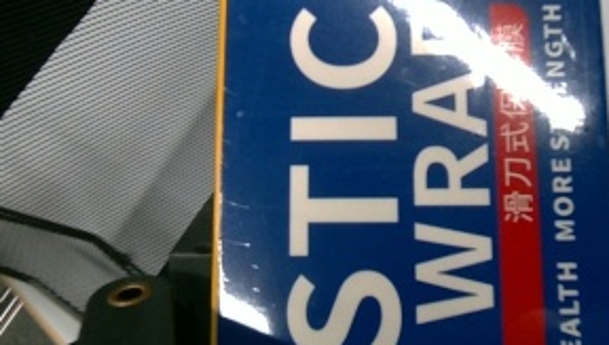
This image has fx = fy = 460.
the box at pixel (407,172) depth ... 65 millimetres
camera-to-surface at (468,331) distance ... 62 millimetres
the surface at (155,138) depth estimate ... 365 millimetres
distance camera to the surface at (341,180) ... 66 millimetres
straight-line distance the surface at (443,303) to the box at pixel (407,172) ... 19 millimetres
